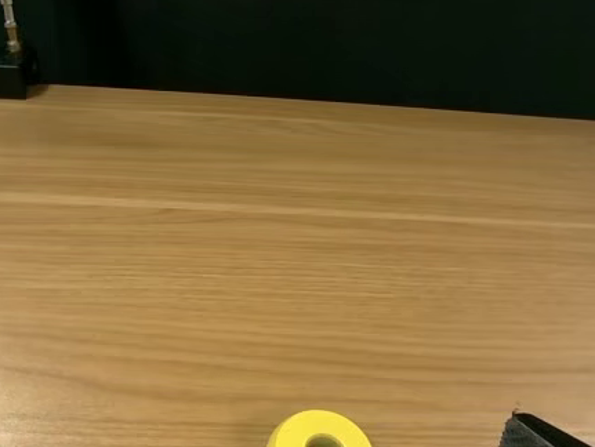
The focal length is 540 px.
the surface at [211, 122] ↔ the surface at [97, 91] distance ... 14.1 cm.
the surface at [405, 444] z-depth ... 26.2 cm.
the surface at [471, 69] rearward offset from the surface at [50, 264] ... 38.6 cm.
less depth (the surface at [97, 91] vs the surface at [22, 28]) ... The surface at [97, 91].
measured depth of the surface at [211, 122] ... 54.0 cm.
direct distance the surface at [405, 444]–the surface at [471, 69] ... 57.3 cm.
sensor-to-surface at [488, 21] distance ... 68.7 cm.
